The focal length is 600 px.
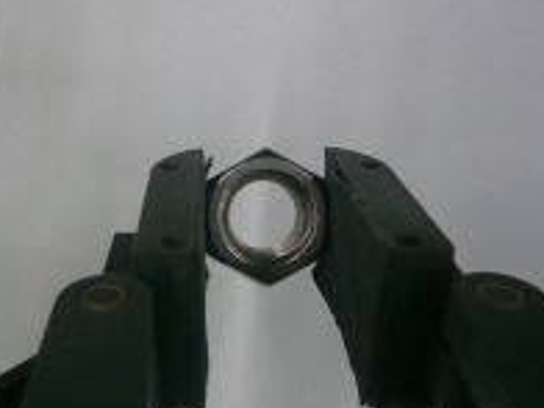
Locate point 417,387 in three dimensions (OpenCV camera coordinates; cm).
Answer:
(1.6, 2.1, 7.2)

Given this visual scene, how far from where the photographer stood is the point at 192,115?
151 mm

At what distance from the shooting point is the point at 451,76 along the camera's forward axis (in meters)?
0.153

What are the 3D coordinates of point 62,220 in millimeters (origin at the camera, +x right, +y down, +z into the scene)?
(-54, 4, 150)

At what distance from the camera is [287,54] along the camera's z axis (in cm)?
15.2

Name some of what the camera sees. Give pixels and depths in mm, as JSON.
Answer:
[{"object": "steel hex nut", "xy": [262, 215], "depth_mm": 150}]

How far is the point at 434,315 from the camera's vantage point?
0.230ft

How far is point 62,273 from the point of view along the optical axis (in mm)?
149

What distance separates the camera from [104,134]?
5.93 inches

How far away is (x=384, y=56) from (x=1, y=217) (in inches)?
4.18

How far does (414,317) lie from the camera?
7.0cm

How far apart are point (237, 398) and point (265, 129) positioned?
66 mm

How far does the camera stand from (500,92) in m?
0.153

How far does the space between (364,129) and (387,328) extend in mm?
89

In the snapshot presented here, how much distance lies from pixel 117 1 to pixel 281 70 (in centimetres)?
4.7
